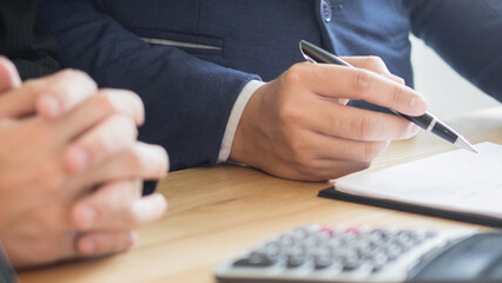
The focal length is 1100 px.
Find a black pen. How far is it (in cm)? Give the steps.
Location: (418, 120)
Edge pixels: (301, 43), (475, 151)
Span in pixels = sqrt((475 - 301)^2 + (151 - 43)^2) = 205 px
Physical span ≈ 13.0 cm
Distance from the camera = focal length * physical span / span in pixels = 1100 * 13.0 / 205 = 69.8 cm
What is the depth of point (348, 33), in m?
0.923
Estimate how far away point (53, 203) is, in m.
0.503
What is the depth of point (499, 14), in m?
0.986
